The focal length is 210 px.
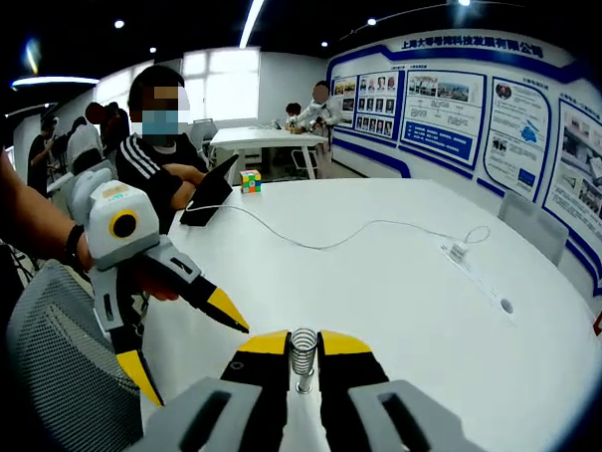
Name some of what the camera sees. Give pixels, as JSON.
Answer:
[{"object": "spring", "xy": [302, 348]}]

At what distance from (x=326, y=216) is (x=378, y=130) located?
2.96 m

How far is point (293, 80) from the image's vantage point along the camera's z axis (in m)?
3.67

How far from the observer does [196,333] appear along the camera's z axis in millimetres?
217

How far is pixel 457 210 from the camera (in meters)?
0.62

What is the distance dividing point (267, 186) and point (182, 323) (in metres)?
0.51

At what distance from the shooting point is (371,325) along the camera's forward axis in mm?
244

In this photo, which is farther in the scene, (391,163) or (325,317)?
(391,163)

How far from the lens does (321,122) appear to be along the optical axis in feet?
7.43

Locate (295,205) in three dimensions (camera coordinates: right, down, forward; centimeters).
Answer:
(-1.6, -5.3, 54.8)

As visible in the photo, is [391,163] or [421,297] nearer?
[421,297]

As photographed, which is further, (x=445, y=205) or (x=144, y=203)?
(x=445, y=205)

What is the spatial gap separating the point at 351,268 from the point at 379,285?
0.187 feet

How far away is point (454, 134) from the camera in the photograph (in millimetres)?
1653

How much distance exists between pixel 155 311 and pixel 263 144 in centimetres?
188.8

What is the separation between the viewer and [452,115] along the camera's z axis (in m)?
1.59

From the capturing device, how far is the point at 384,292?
11.64 inches

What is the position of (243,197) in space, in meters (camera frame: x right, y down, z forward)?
(-0.165, -0.082, 0.583)
